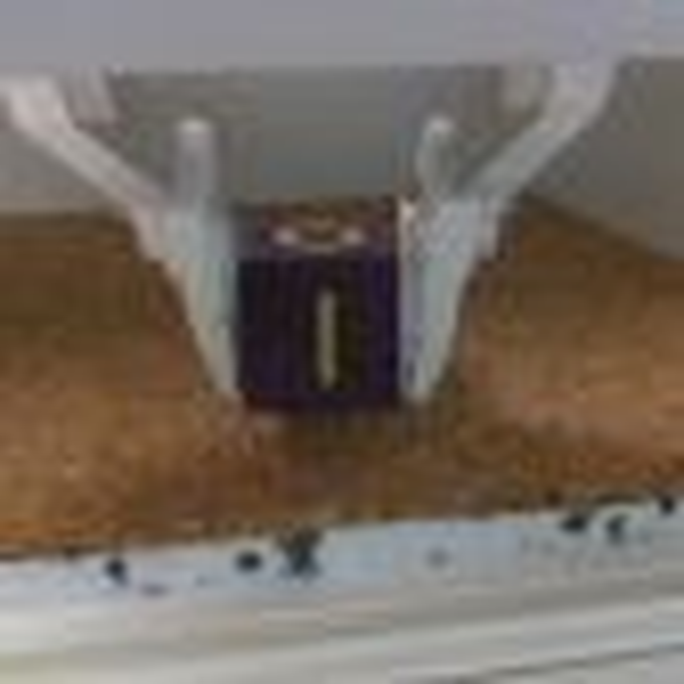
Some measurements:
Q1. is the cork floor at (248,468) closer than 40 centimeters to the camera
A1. Yes.

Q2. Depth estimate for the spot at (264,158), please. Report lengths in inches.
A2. I'd estimate 18.1 inches.

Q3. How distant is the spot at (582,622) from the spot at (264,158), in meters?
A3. approx 0.348 meters

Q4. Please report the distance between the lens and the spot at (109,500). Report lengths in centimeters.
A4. Roughly 17.3 centimeters from the viewpoint.

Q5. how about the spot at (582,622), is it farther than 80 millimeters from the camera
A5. Yes.

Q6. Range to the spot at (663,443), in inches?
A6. Somewhere near 7.7 inches.

